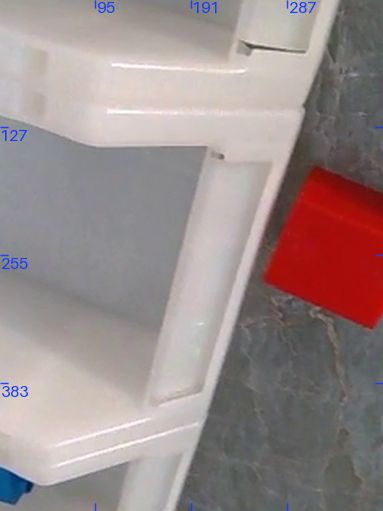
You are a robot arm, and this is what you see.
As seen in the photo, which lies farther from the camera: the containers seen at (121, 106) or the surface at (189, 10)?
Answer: the surface at (189, 10)
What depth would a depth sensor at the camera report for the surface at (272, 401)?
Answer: approximately 26.3 centimeters
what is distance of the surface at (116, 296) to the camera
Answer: approximately 26.1 centimeters
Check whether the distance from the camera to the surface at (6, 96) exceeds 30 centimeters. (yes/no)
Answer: no
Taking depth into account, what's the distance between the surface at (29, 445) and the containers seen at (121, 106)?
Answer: approximately 11.3 centimeters
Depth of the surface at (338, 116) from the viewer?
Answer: approximately 20.5 centimeters
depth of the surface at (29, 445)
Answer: approximately 19.8 centimeters
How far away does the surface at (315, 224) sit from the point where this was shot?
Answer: approximately 19.0 centimeters
